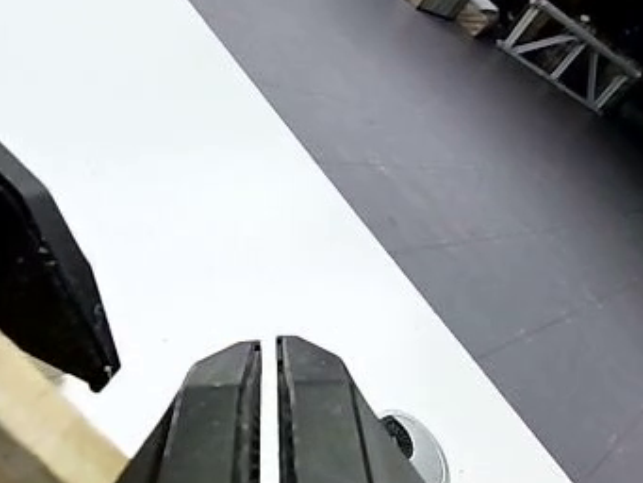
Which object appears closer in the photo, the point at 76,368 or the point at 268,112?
the point at 76,368

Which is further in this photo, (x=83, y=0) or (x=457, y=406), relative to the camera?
(x=83, y=0)

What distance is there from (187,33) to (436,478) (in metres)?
0.475

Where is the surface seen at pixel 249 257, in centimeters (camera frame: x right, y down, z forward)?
(-4.8, 1.1, 38.4)

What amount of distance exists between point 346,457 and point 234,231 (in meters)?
0.336

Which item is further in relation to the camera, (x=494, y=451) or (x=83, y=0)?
(x=83, y=0)

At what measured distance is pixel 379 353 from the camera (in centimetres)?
38.7

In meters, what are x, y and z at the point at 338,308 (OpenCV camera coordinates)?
(0.012, 0.047, 0.399)

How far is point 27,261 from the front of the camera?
0.306ft

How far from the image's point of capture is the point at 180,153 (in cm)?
42.7

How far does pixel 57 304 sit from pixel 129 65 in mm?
430

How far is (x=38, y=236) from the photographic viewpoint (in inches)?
3.56

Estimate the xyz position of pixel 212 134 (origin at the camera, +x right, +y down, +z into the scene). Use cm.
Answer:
(-8.9, -8.5, 47.3)

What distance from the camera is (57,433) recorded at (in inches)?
2.68

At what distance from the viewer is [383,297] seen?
443 mm

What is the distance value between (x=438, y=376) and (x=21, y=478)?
365mm

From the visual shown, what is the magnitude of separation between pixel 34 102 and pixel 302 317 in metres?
0.225

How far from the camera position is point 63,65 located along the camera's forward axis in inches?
16.73

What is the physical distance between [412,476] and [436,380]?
34.8cm

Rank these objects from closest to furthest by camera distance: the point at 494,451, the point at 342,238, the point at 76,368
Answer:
the point at 76,368
the point at 494,451
the point at 342,238

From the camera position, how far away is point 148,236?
1.117 ft

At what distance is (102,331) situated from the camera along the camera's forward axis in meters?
0.097

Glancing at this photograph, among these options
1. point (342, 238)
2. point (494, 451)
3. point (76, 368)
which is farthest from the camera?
point (342, 238)
